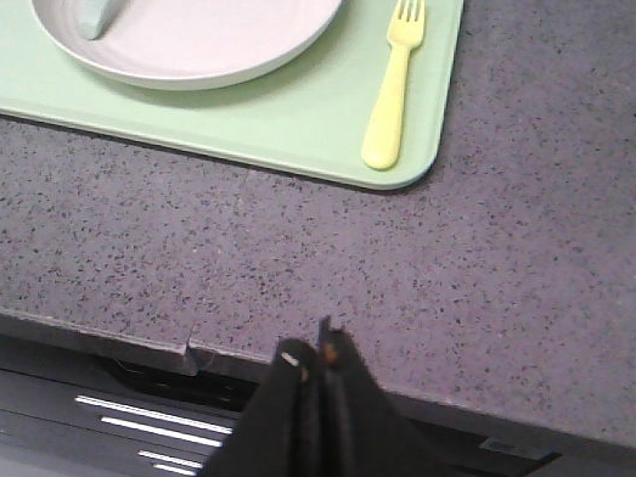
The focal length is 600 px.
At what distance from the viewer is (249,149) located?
0.375 metres

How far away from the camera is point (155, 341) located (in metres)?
0.313

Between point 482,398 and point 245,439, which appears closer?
point 245,439

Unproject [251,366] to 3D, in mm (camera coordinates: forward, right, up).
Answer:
(314, -35, -67)

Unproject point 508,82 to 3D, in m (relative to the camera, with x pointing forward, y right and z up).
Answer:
(0.410, 0.130, 0.107)

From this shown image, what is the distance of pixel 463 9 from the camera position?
17.60 inches

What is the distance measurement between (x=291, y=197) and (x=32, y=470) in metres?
0.979

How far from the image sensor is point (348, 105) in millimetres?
395

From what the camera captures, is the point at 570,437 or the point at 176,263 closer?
the point at 570,437

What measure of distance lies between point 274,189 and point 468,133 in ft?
0.432

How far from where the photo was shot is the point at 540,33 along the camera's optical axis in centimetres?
43.4

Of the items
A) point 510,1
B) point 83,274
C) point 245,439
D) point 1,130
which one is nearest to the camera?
point 245,439

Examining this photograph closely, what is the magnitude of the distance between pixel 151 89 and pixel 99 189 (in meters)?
0.083

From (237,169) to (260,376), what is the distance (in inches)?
5.01

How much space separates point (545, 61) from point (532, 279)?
17.4cm

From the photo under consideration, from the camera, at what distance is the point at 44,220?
0.349 meters

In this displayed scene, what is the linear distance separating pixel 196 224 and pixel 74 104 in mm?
127

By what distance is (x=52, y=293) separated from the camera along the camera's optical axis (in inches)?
12.79

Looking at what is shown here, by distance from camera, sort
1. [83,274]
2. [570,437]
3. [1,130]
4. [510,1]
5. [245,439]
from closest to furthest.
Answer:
1. [245,439]
2. [570,437]
3. [83,274]
4. [1,130]
5. [510,1]

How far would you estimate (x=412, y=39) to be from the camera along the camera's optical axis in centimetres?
42.3

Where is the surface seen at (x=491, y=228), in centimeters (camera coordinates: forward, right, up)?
(35.0, 10.1, 0.6)

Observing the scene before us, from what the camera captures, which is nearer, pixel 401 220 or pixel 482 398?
pixel 482 398

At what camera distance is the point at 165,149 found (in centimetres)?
37.8
